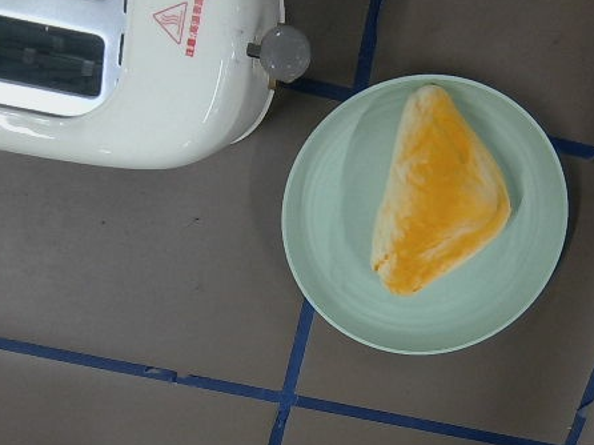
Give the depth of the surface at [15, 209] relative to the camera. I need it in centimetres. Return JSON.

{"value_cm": 46.4}

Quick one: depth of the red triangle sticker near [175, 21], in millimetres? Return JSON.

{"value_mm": 273}

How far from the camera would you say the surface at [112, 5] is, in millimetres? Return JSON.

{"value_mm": 278}

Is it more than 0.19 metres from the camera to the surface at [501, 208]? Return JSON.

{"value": true}

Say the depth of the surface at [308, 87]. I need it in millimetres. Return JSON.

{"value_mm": 430}

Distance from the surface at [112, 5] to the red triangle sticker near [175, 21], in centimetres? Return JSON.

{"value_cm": 2.9}

